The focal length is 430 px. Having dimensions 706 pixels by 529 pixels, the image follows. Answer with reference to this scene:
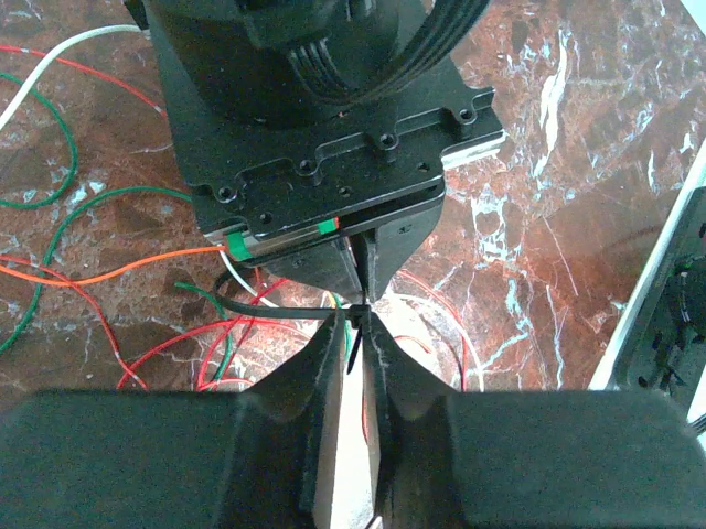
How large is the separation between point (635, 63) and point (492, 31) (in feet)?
0.486

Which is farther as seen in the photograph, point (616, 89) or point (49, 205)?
point (616, 89)

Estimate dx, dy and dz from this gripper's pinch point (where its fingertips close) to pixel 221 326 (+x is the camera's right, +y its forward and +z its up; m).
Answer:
(-0.056, 0.053, -0.011)

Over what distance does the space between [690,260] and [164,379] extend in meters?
0.362

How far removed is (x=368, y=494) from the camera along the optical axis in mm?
222

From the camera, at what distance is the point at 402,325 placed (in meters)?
0.239

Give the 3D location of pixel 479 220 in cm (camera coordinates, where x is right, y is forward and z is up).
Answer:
(7.8, 26.9, 2.8)

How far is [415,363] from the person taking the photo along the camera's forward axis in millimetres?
98

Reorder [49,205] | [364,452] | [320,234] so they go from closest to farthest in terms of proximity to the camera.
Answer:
[320,234] < [49,205] < [364,452]

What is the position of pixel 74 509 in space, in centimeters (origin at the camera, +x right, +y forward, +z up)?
(-1.9, 2.9, -1.7)

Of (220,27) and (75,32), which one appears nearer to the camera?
(220,27)

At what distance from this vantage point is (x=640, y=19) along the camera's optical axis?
0.359 m

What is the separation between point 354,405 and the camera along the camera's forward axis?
0.225 metres

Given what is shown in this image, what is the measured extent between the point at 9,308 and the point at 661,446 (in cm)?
21.4

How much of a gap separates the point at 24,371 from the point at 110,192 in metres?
0.082

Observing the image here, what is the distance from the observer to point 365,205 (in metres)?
0.104

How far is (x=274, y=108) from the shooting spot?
9.7cm

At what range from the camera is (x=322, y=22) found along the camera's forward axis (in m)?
0.079

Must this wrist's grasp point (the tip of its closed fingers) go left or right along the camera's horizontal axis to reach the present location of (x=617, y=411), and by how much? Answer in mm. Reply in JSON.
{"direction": "right", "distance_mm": 27}

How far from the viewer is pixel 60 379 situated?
0.577 ft

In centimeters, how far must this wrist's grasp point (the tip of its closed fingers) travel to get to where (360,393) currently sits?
9.2

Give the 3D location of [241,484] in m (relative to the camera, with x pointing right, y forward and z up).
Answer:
(-0.011, 0.041, -0.021)

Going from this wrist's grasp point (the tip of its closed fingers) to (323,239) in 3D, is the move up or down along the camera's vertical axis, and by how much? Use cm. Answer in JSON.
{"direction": "up", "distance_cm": 2.5}

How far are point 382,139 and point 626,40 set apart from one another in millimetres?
360

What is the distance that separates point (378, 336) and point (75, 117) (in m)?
0.171

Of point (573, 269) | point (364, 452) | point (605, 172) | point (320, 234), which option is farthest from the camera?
point (605, 172)

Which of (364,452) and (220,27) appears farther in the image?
(364,452)
